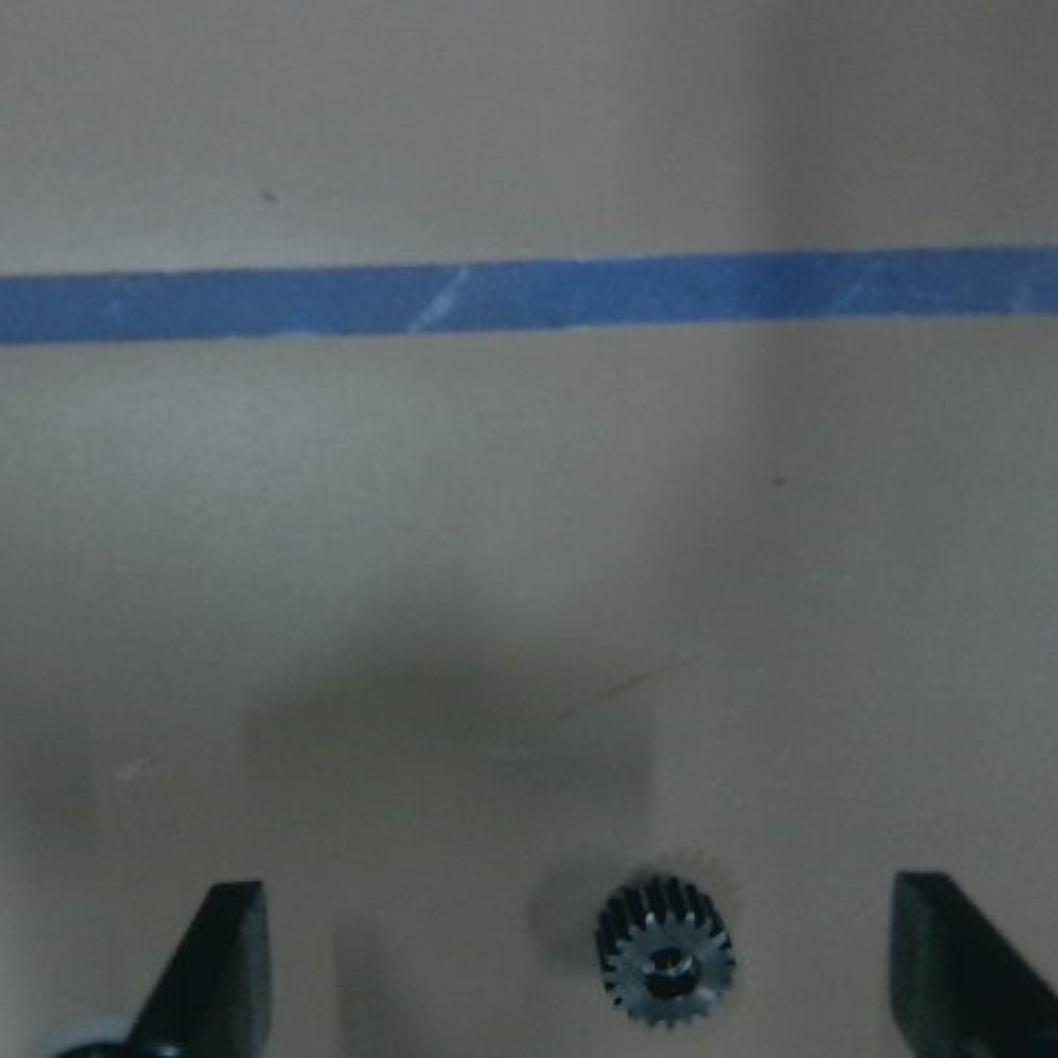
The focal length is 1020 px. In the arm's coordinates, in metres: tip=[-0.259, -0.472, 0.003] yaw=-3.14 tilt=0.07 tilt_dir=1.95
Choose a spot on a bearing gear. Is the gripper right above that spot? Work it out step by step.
Bearing gear: at (660, 937)
Where the gripper would land: (565, 861)
Error right in the image ≈ 0.015 m
Error up in the image ≈ -0.010 m
Image right, in the arm's axes = (cos(yaw), sin(yaw)) = (cos(-3.14), sin(-3.14)) = (-1.000, -0.002)
Image up, in the arm's axes = (-sin(yaw), cos(yaw)) = (0.002, -1.000)
Move = error right × image right + error up × image up = 0.015 × (-1.000, -0.002) + (-0.010) × (0.002, -1.000) = (-0.015, 0.010) m
Target = tip + move = (-0.259, -0.472) + (-0.015, 0.010) = (-0.274, -0.462) m
Length of the move = √((-0.015)² + 0.010²) = 0.018 m
Lined up (within 0.02 m)? 0.018 < 0.02, so yes
